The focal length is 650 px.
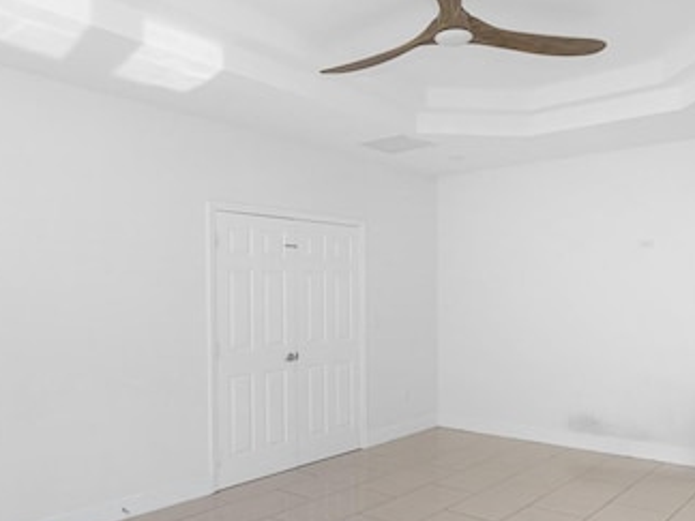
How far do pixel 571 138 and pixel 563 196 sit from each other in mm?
852

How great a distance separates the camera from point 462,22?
9.42ft

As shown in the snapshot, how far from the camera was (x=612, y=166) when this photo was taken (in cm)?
571

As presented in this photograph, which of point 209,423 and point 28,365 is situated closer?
point 28,365

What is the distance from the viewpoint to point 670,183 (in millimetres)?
5350

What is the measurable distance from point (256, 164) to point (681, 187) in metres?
3.50

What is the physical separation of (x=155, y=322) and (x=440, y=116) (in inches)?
104

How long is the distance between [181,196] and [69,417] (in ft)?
5.32

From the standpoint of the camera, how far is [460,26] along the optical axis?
2906mm

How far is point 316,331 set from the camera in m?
5.68

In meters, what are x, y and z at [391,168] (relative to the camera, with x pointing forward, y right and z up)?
(6.44, 0.45, 0.90)

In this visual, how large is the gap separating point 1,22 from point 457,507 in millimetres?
3819

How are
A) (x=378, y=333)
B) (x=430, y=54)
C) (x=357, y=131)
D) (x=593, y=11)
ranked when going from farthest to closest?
(x=378, y=333) → (x=357, y=131) → (x=430, y=54) → (x=593, y=11)

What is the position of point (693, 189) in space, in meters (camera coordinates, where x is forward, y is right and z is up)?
(5.22, 2.87, 0.58)

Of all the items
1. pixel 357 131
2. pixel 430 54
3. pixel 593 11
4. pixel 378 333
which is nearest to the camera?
pixel 593 11

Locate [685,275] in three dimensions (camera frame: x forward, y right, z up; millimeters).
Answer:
(5252, 2828, -128)

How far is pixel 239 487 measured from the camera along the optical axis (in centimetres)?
489

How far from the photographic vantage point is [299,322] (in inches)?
218

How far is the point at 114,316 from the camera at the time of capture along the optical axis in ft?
14.1

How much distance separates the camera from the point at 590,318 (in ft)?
19.1

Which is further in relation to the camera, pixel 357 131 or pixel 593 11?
pixel 357 131

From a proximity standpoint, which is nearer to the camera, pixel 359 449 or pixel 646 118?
pixel 646 118

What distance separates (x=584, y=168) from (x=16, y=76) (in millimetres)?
4510
